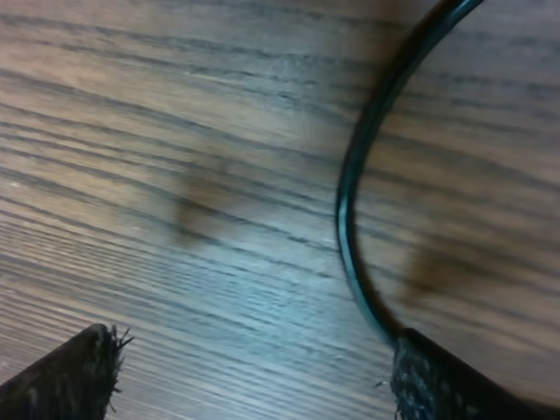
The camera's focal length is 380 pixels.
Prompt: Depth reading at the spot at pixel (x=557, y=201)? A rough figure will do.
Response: Depth: 9 cm.

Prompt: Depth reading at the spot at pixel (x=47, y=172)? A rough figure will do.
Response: Depth: 11 cm.

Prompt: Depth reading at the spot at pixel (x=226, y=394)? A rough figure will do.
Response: Depth: 14 cm.

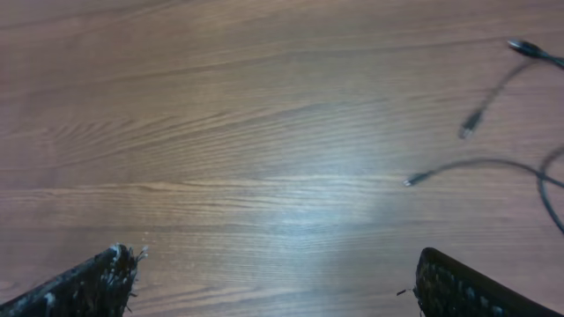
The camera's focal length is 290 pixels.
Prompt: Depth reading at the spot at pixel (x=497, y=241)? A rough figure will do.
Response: Depth: 38 cm.

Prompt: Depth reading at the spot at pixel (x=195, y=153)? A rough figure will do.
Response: Depth: 49 cm.

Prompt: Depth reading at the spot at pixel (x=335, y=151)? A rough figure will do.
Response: Depth: 45 cm.

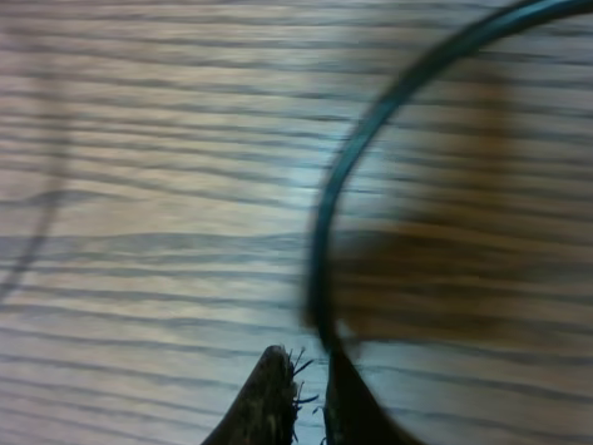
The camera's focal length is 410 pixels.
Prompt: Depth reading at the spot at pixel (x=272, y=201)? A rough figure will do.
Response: Depth: 10 cm.

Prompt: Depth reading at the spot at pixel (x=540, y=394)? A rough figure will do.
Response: Depth: 10 cm.

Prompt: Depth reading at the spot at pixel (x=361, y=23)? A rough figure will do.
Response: Depth: 9 cm.

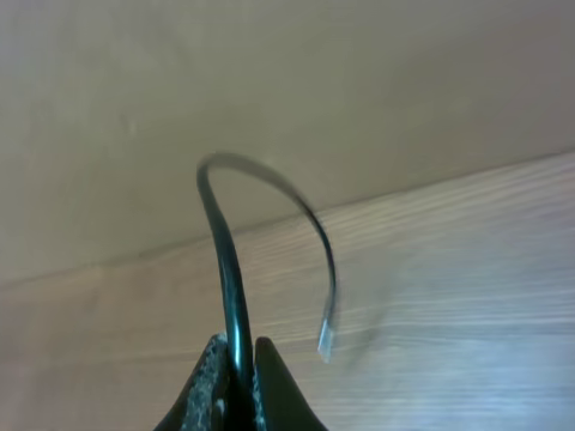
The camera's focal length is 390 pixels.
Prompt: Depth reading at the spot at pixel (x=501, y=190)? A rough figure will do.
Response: Depth: 42 cm.

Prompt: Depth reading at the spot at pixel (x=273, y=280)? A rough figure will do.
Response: Depth: 49 cm.

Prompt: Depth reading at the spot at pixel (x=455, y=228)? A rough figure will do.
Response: Depth: 42 cm.

